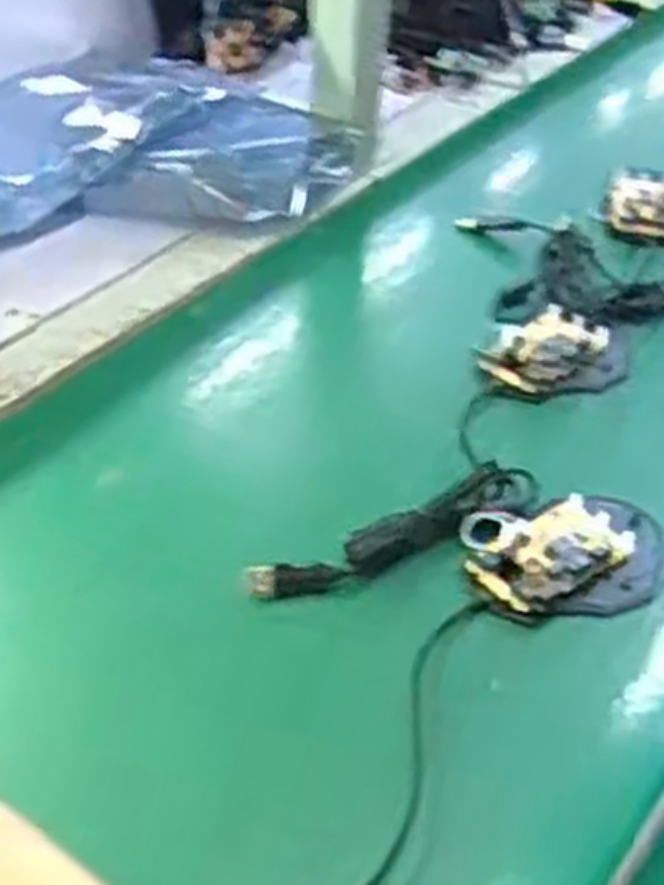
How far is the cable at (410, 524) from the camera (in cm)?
62.1
